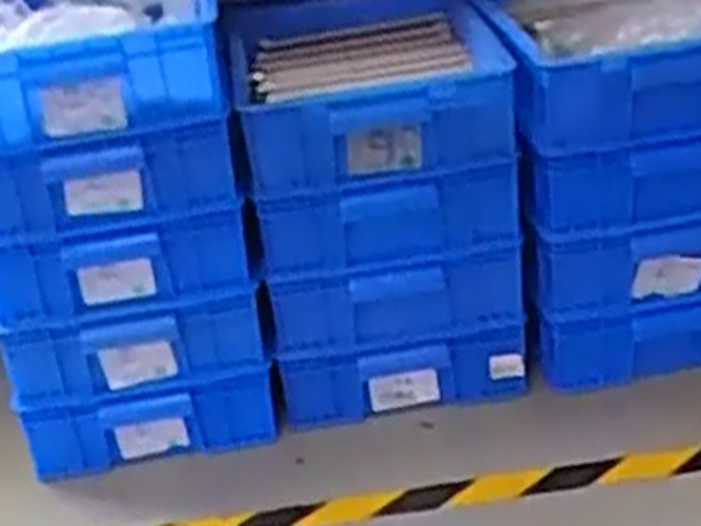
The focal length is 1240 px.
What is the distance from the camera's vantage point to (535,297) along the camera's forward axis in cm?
137.2

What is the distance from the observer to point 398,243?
1279mm

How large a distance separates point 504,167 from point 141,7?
39.1 cm

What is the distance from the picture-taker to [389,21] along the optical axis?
1425 mm

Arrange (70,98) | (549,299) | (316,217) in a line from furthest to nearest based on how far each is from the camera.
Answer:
(549,299), (316,217), (70,98)

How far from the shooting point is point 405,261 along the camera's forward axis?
4.231 feet

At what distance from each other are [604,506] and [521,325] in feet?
0.695

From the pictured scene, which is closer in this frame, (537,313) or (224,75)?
(224,75)

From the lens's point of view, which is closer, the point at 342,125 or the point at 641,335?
the point at 342,125

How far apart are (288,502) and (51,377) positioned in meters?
0.312

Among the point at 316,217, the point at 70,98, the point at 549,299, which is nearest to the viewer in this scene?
the point at 70,98

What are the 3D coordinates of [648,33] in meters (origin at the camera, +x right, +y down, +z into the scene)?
(0.358, -0.276, 1.510)

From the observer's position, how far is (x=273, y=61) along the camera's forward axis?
135.8cm

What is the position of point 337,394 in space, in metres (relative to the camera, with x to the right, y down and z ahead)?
(-0.015, 0.146, 1.375)

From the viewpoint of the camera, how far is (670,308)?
1430 millimetres

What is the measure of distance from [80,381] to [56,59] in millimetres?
375

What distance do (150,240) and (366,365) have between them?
289mm

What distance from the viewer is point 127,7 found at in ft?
3.954

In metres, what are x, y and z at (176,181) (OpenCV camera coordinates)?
(-0.169, -0.079, 1.191)

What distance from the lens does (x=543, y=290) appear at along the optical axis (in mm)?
1373

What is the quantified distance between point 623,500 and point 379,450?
27.5cm

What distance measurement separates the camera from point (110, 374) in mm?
1303

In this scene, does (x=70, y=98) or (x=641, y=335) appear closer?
(x=70, y=98)
